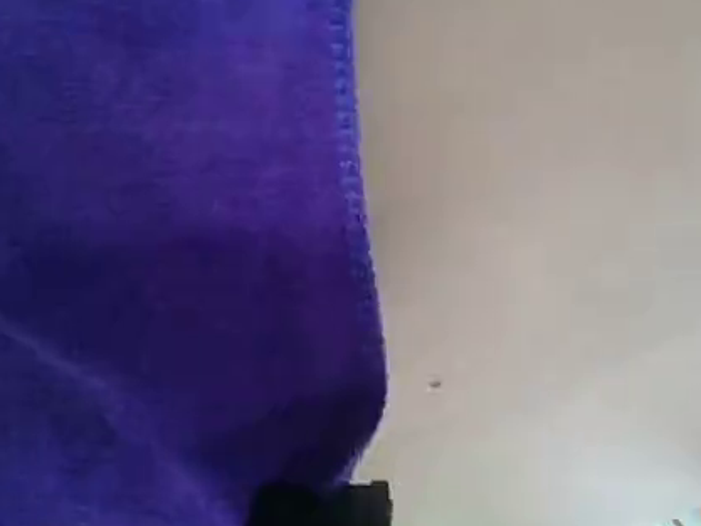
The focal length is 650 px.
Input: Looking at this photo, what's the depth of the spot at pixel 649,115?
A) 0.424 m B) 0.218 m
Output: B) 0.218 m
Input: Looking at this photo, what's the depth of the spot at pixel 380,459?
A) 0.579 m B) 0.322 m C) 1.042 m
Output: B) 0.322 m
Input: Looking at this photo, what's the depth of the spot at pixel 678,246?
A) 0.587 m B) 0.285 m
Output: B) 0.285 m
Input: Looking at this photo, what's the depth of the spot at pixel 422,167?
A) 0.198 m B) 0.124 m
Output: A) 0.198 m
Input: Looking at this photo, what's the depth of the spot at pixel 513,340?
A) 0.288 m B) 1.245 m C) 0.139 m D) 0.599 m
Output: A) 0.288 m
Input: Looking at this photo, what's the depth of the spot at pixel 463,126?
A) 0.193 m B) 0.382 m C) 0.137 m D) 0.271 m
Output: A) 0.193 m
